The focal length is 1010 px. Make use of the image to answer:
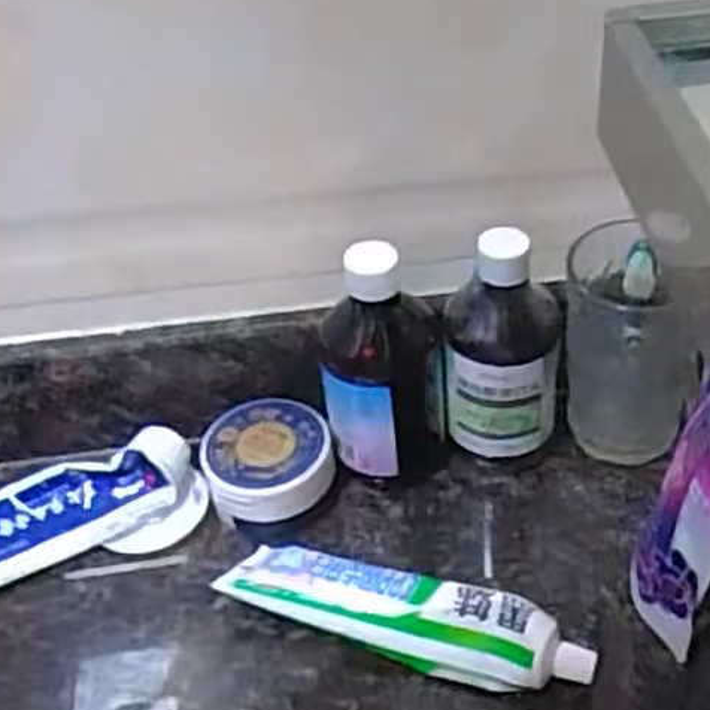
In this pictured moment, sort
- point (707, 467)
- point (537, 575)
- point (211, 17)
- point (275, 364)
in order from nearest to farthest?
1. point (707, 467)
2. point (211, 17)
3. point (537, 575)
4. point (275, 364)

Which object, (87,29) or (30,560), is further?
(30,560)

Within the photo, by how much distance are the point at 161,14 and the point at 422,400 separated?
231 mm

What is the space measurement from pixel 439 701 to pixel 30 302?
291 millimetres

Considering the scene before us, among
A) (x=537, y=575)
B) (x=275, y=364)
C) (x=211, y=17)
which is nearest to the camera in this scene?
(x=211, y=17)

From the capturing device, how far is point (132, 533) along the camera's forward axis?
566 millimetres

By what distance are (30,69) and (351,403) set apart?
218 millimetres

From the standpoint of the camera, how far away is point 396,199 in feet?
1.779

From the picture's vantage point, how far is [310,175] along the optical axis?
529 mm

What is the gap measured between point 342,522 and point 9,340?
20.0cm

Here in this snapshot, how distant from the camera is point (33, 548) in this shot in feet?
1.820

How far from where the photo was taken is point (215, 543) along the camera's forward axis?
55.6 centimetres

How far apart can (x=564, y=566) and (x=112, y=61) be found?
333 millimetres

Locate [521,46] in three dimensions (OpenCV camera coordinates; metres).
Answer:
(0.082, -0.152, 0.490)

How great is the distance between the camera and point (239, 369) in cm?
58.2

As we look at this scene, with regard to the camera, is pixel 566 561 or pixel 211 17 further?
pixel 566 561

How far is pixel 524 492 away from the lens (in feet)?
1.852

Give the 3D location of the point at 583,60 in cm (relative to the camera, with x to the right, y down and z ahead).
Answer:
(11.4, -14.7, 49.1)

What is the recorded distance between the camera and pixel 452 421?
0.550m

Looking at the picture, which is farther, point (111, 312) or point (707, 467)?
point (111, 312)

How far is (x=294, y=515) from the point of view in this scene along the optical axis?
21.84 inches

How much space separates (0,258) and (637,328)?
0.322m

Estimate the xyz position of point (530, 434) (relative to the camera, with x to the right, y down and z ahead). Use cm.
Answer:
(9.7, 4.4, 54.9)
